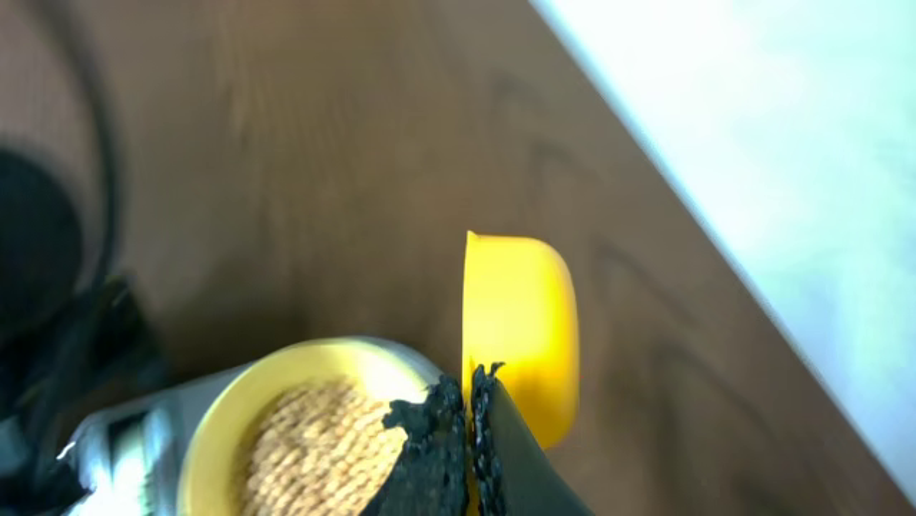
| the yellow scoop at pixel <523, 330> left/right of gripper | right |
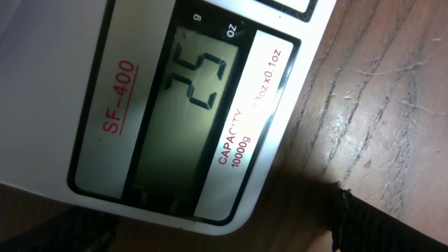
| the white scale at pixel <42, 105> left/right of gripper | left |
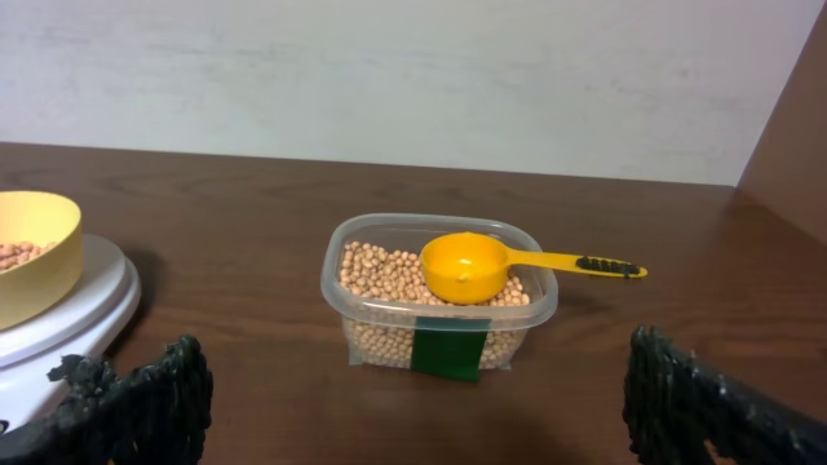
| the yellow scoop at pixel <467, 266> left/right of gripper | right |
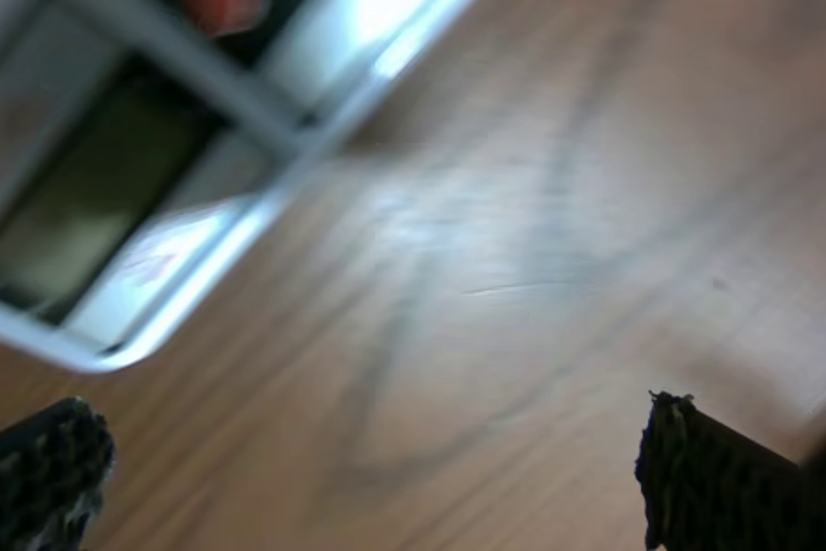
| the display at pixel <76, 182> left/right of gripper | left |
